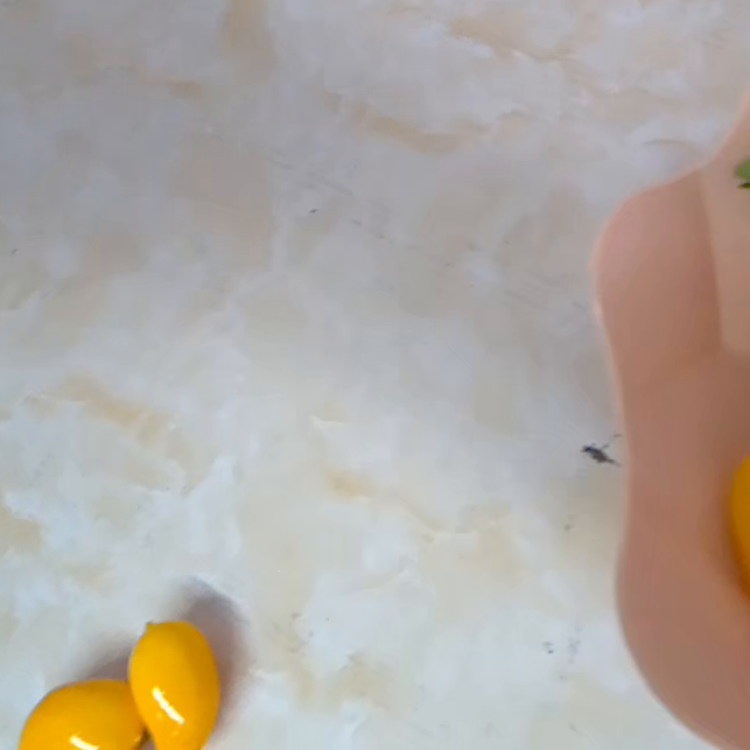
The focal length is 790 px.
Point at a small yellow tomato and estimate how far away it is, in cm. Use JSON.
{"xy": [79, 735], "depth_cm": 23.9}
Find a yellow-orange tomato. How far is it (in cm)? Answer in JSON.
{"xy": [173, 661], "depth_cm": 24.2}
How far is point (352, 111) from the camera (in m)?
0.324
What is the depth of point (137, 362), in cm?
30.1
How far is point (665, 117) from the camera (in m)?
0.301
